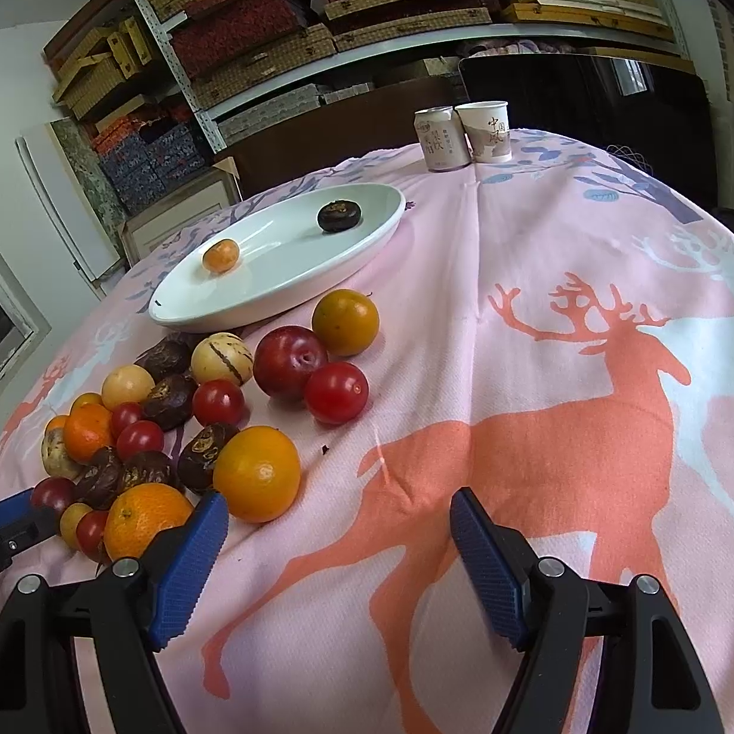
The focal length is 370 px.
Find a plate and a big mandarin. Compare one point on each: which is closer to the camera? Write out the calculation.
Plate: pixel (290, 262), depth ≈ 32.4 cm
Big mandarin: pixel (256, 475), depth ≈ 13.5 cm
Depths: 13.5 < 32.4
Answer: big mandarin
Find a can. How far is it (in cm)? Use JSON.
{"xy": [439, 127], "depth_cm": 37.0}
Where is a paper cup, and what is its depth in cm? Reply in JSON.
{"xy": [486, 119], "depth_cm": 33.9}
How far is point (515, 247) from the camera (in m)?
0.219
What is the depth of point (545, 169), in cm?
31.0
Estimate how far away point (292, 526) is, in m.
0.141
